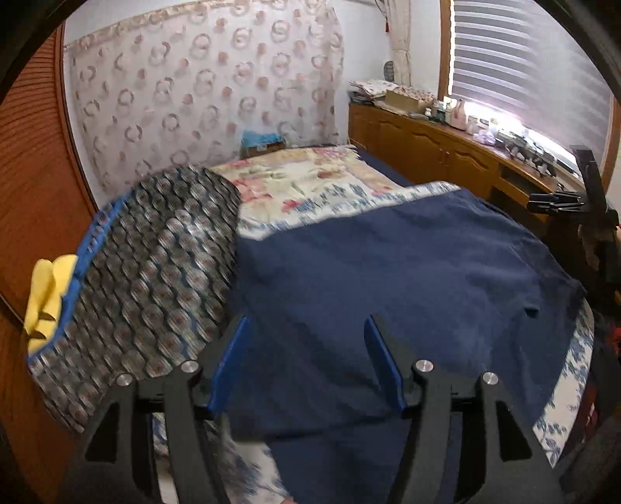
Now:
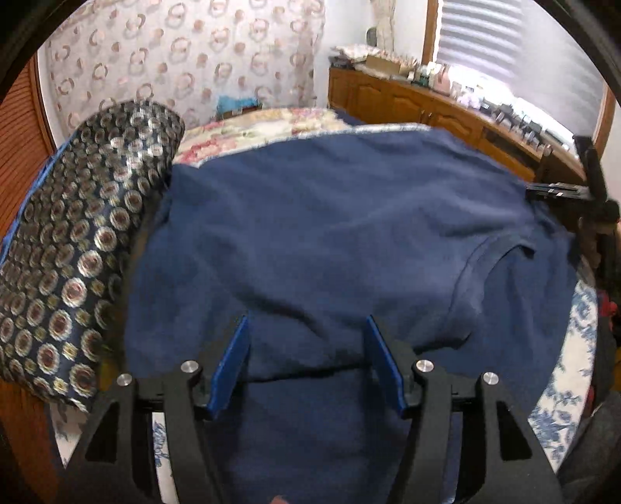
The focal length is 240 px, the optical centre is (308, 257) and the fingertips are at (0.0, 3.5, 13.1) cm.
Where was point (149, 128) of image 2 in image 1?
[213, 204]
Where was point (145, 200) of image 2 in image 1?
[230, 288]
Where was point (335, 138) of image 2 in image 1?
[375, 212]
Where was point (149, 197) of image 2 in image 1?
[230, 283]
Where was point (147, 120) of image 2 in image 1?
[209, 194]
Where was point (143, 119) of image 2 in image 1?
[205, 193]
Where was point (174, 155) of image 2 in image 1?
[235, 228]
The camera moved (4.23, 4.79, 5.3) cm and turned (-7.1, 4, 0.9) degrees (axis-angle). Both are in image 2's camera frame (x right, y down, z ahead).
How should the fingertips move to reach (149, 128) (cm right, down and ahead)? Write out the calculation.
Same point in image 1: (213, 204)
Lens distortion: too large to triangulate
Depth by eye ≈ 18.7 cm
Right of the camera ≈ -17.2 cm
Down from the camera ≈ -13.9 cm
From the fingertips = (right, down, depth) - fingertips = (-17.2, -13.9, 18.7) - (0.0, 3.5, 13.1) = (-17.2, -17.4, 5.6) cm
Is that point where the fingertips would close? no
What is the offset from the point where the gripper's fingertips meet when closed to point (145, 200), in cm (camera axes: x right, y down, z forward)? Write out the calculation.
Same point in image 1: (230, 288)
Lens distortion: too large to triangulate
Depth by eye ≈ 15.9 cm
Right of the camera ≈ -13.4 cm
Down from the camera ≈ -4.7 cm
From the fingertips = (right, down, depth) - fingertips = (-13.4, -4.7, 15.9) - (0.0, 3.5, 13.1) = (-13.4, -8.2, 2.8) cm
Is that point where the fingertips would close? no
